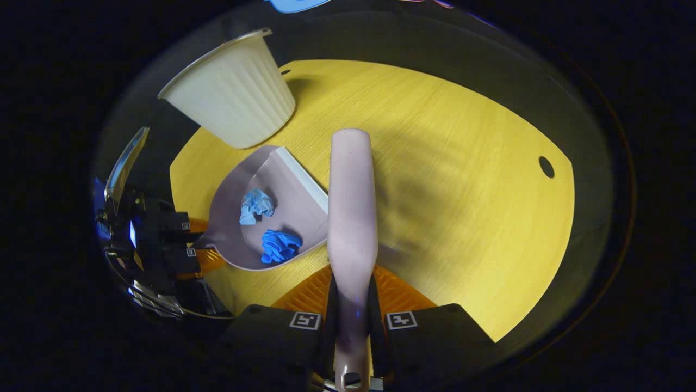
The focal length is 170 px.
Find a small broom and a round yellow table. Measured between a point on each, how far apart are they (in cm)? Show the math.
Small broom: at (352, 207), depth ≈ 11.6 cm
Round yellow table: at (462, 190), depth ≈ 20.1 cm
Difference across the image ≈ 15.3 cm
Depth difference = 20.1 − 11.6 = 8.5 cm
Straight-line distance = √(difference across the image² + depth difference²) = √(15.3² + 8.5²) = 17.5 cm
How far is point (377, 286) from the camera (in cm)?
10.7
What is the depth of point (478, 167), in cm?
20.2
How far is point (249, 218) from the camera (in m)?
0.23
